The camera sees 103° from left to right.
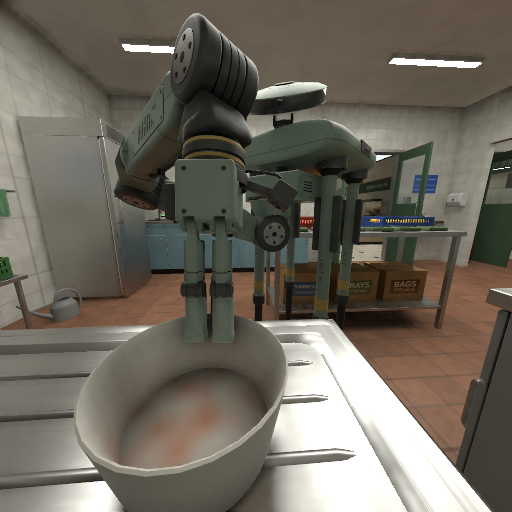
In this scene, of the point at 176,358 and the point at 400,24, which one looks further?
the point at 400,24

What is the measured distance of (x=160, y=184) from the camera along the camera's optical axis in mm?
481

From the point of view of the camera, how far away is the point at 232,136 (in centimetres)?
19.2

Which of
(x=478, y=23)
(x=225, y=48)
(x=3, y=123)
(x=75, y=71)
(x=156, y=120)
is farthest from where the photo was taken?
(x=75, y=71)

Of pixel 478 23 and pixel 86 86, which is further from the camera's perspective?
pixel 86 86

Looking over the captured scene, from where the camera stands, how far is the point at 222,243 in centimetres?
17.9

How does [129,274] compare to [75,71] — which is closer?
[129,274]

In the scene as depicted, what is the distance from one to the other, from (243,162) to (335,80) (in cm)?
403.0

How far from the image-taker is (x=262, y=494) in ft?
0.411

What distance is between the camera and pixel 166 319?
2034 mm

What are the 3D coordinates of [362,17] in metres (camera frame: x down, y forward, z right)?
(-2.443, 2.068, 1.091)

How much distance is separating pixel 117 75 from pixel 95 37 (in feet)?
2.256

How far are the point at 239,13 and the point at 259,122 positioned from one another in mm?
1671

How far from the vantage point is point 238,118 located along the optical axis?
200mm

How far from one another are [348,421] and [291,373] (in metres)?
0.064

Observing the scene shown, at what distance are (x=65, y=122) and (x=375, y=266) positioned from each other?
3.467 metres

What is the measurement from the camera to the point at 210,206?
0.562 ft

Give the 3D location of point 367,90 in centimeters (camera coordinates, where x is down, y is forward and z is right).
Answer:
(-272.1, 331.9, 183.3)

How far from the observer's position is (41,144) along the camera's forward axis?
82.39 inches

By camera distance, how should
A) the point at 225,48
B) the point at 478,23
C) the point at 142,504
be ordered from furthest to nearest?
the point at 478,23 → the point at 225,48 → the point at 142,504

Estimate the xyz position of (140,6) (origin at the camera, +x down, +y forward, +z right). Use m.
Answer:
(-2.416, 1.955, -1.118)

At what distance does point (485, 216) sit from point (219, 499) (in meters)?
6.280

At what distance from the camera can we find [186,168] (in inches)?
6.73
